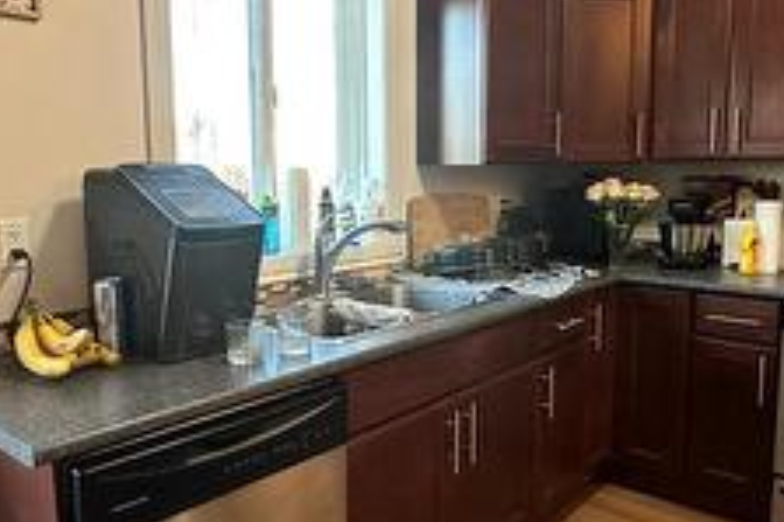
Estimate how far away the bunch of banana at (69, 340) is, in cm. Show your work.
Edges: (16, 317), (117, 360)
True size ≈ 23.5 cm
Size in the image = √((117 - 16)² + (360 - 317)²) = 110 px
Focal length ≈ 720 px
Distance = focal length × true size / size in the image = 720 × 23.5 / 110 = 153.8 cm
